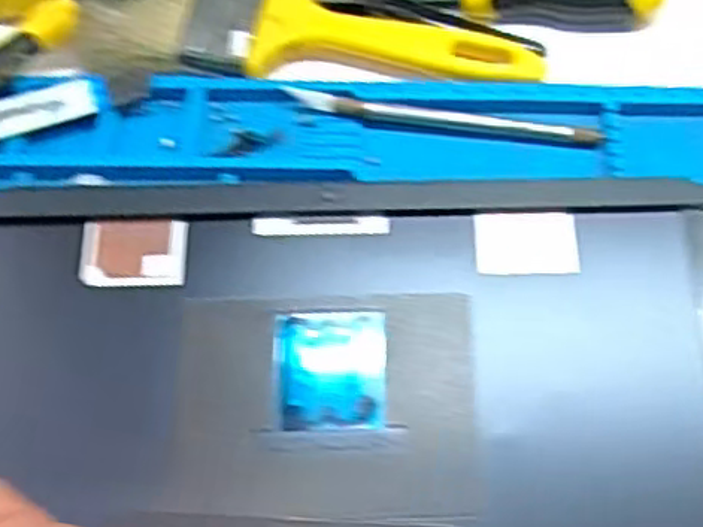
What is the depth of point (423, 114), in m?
0.415
